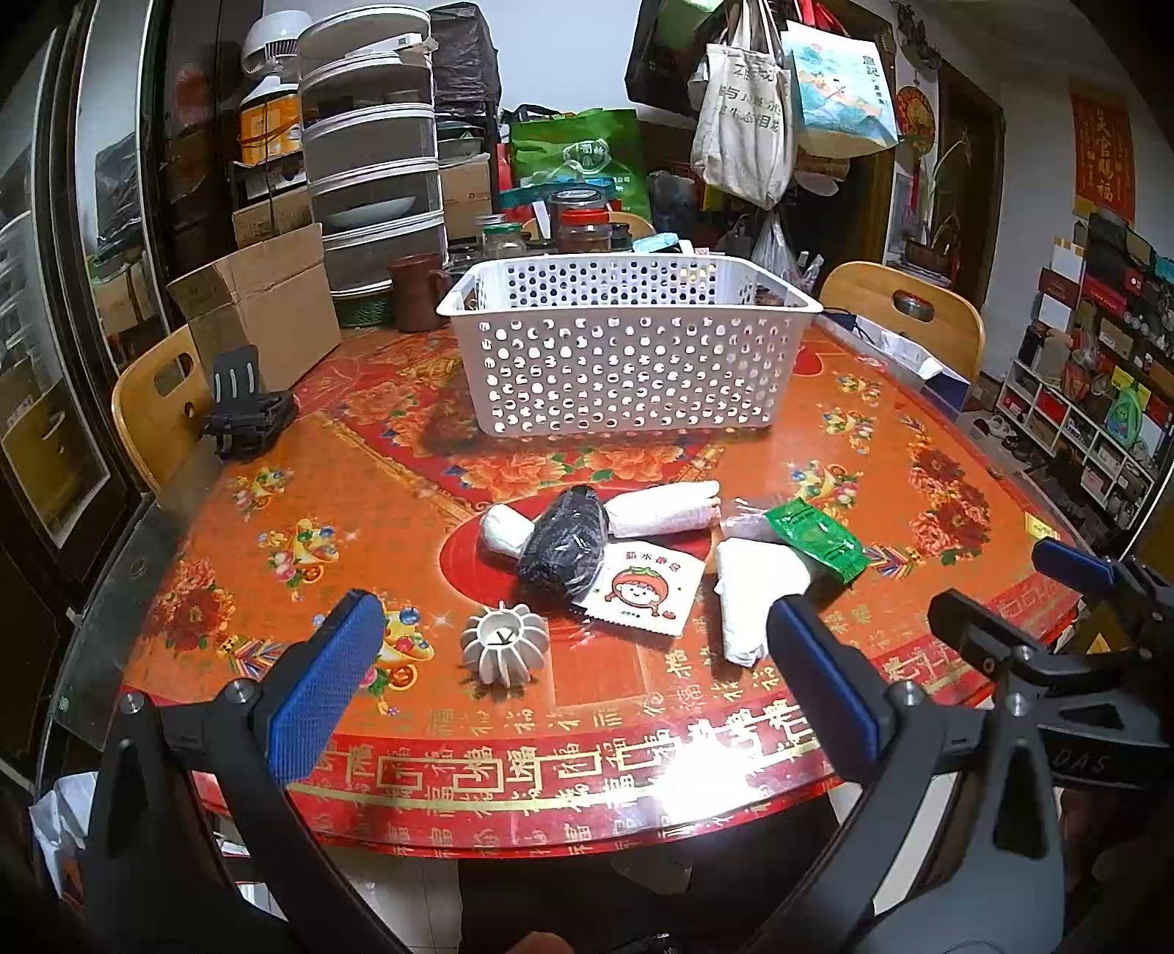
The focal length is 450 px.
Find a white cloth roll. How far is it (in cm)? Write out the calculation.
Pixel: (507, 531)
Endpoints: (493, 551), (514, 510)
Apparent size = √((514 - 493)² + (551 - 510)²) = 46 px
Real size ≈ 2.9 cm
Distance from the camera = focal length × real size / apparent size = 450 × 2.9 / 46 = 28.4 cm
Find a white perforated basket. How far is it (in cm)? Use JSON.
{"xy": [569, 343], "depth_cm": 31.5}
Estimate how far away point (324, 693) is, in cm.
7.4
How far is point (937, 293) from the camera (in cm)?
61.3
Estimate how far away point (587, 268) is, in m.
0.471
